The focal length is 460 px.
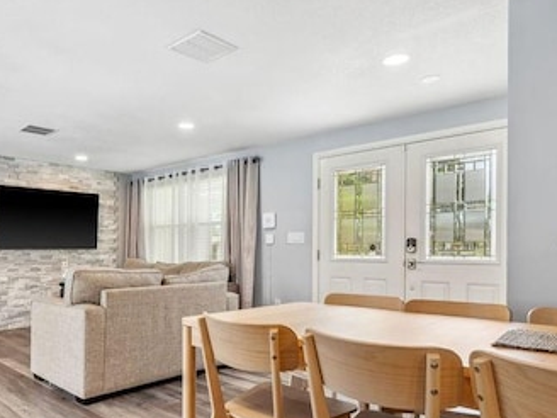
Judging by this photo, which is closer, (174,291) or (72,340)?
(72,340)

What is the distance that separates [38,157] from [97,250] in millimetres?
1743

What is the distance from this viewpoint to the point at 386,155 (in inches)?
192

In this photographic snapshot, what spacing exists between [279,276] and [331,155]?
152cm

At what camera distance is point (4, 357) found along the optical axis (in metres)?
4.17

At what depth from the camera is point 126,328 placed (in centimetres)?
325

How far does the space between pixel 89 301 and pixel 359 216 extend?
2938 millimetres

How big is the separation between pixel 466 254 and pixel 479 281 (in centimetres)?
26

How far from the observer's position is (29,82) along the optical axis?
3383mm

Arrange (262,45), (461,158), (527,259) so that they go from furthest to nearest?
(461,158)
(262,45)
(527,259)

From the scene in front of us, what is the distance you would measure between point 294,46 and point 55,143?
3616mm

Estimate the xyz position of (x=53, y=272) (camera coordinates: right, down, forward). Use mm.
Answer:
(-3384, 952, 6408)

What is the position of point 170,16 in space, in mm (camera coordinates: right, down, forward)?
(-611, -1046, 2590)

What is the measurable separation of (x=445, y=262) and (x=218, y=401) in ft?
10.5

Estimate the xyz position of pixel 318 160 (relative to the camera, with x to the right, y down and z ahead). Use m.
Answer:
(0.40, -0.51, 5.36)

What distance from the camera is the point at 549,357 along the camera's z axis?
55.3 inches

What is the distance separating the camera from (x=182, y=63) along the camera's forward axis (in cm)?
322

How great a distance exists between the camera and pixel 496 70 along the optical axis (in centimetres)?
367

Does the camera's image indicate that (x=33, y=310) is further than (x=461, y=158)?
No

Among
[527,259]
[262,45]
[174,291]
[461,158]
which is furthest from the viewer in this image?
[461,158]

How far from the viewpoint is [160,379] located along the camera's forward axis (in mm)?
3503

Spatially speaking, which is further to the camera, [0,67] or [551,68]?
[0,67]

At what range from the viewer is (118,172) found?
24.4 feet
